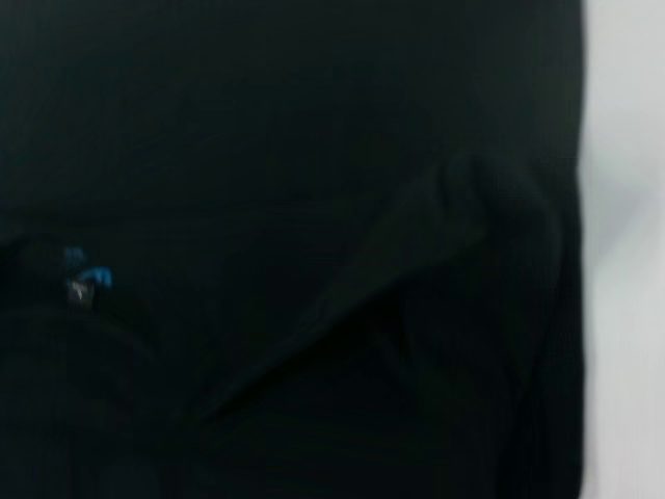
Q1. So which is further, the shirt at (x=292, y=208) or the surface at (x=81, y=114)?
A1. My answer is the surface at (x=81, y=114).

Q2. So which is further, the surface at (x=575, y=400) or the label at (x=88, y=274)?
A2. My answer is the label at (x=88, y=274).

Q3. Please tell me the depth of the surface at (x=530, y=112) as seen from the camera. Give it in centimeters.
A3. I'd say 29.1 cm.

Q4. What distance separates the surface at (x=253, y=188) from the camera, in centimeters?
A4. Depth: 34.1 cm.

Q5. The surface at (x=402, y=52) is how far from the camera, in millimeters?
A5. 335 mm from the camera.

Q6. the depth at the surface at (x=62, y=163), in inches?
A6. That's 16.3 in.

